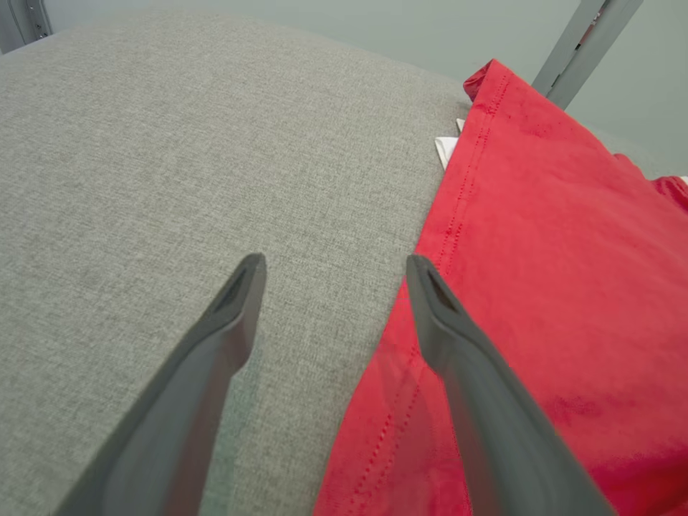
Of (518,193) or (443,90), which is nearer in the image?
(518,193)

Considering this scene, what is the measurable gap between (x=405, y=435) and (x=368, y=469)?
16 millimetres

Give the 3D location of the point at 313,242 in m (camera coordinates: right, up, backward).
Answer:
(-0.013, 0.007, -0.159)

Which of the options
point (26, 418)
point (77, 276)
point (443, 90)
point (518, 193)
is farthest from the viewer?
point (443, 90)

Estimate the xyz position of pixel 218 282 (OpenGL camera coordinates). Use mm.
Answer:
(-49, -9, -137)

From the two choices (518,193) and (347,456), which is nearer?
(347,456)

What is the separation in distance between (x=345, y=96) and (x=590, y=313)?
0.20 metres

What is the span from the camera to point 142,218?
14.7 centimetres

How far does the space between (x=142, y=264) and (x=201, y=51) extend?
20.3cm

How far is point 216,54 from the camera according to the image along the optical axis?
256mm

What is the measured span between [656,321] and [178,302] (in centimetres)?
20.1

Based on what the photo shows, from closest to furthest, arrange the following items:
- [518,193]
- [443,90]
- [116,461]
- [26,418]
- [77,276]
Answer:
[116,461]
[26,418]
[77,276]
[518,193]
[443,90]

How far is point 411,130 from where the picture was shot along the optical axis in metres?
0.24

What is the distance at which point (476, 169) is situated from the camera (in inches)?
8.20

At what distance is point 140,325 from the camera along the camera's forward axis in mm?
121

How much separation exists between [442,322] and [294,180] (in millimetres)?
125

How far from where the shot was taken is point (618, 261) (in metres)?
0.18

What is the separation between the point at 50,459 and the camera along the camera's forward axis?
0.313 ft

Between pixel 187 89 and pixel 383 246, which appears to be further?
pixel 187 89

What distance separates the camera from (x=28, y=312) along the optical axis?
0.12 m

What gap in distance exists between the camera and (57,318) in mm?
116

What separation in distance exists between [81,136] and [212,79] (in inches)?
3.73

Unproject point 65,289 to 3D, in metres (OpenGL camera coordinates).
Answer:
(-0.102, -0.012, -0.122)
